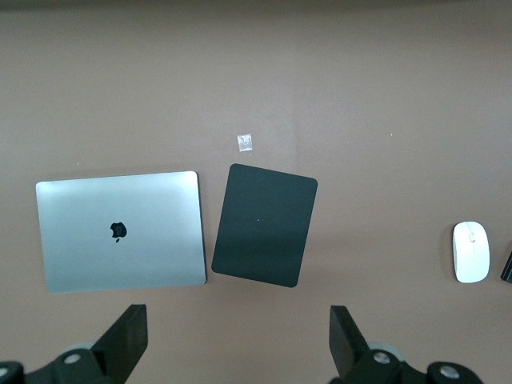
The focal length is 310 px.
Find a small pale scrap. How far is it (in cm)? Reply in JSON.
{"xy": [244, 139], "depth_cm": 56.2}
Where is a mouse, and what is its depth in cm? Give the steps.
Location: (472, 256)
Edges: (471, 222), (471, 282)
Apparent span = 282 - 222 = 60 px
True span ~ 11.0 cm
Distance from the camera = focal length * true span / apparent span = 310 * 11.0 / 60 = 56.8 cm
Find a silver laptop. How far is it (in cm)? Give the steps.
Location: (120, 232)
Edges: (41, 238), (200, 227)
Apparent span = sqrt((200 - 41)**2 + (238 - 227)**2) = 159 px
True span ~ 30.2 cm
Distance from the camera = focal length * true span / apparent span = 310 * 30.2 / 159 = 58.9 cm
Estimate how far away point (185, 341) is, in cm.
59.0
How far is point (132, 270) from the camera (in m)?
0.574
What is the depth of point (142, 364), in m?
0.595
